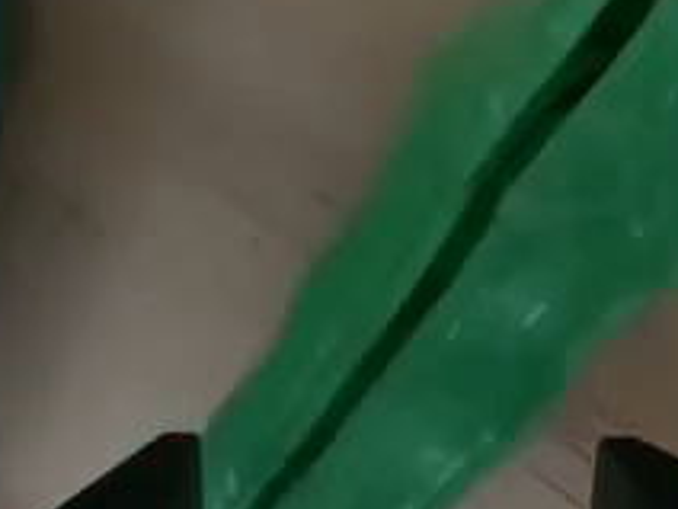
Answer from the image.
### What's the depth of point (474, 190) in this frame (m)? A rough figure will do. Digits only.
0.12

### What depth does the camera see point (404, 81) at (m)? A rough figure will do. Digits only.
0.12

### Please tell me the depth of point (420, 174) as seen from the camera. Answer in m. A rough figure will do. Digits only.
0.12

